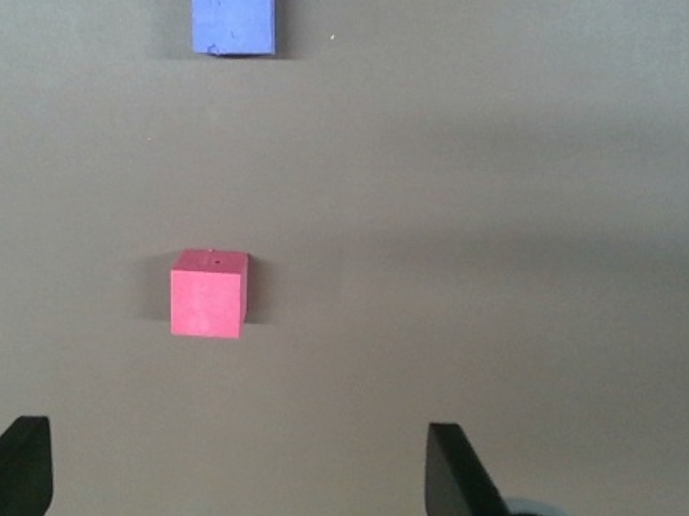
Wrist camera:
Would the test x > width / 2 evaluate to true for the red-pink cube @ (x=209, y=293)?
Answer: no
If a banner gradually covered the image from the top down, which of the red-pink cube @ (x=209, y=293) or the purple-blue cube @ (x=232, y=13) would be hidden first?
Answer: the purple-blue cube
